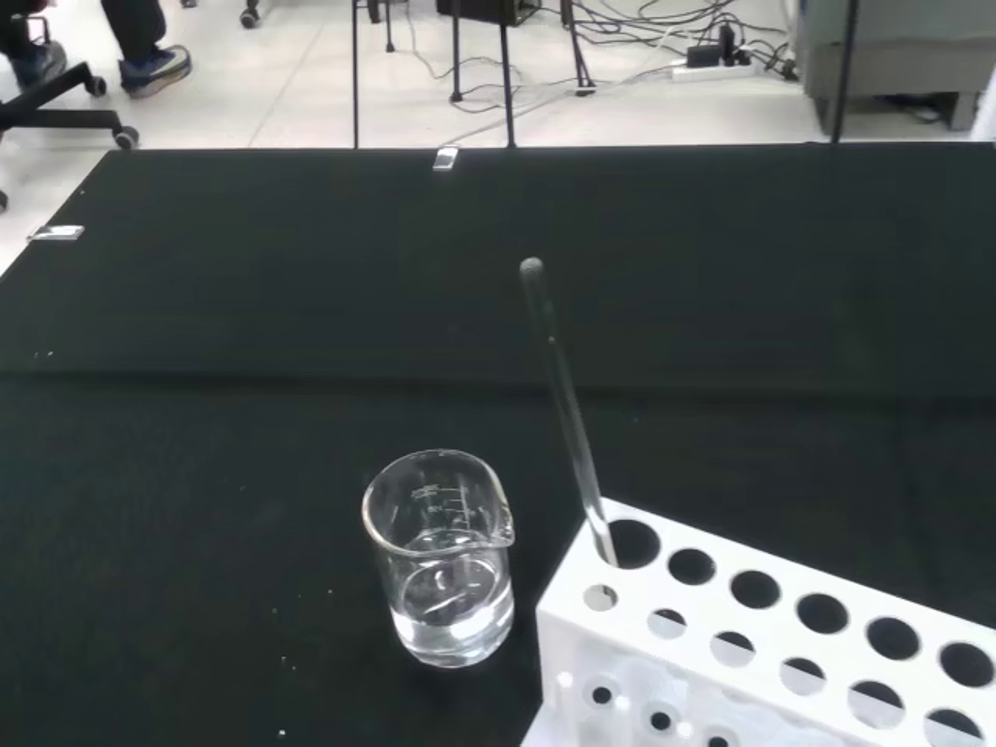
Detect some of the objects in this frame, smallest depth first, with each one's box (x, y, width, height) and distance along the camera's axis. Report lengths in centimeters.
- glass stirring rod: [520, 258, 98, 308]; 33.9 cm
- white test tube rack: [523, 500, 473, 247]; 39.7 cm
- glass beaker: [363, 450, 151, 218]; 50.6 cm
- office chair: [0, 17, 139, 196]; 252.2 cm
- shoe: [11, 40, 56, 52]; 259.9 cm
- white power strip: [672, 62, 86, 20]; 262.5 cm
- shoe: [120, 45, 71, 53]; 275.3 cm

